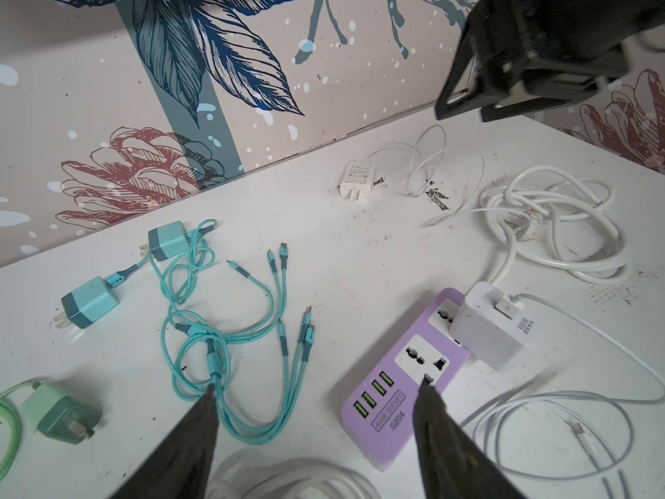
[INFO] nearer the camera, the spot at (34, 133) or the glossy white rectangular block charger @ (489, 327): The glossy white rectangular block charger @ (489, 327).
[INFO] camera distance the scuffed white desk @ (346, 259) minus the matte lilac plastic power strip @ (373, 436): 14 cm.
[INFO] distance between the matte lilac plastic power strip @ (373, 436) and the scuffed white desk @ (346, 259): 19 cm.
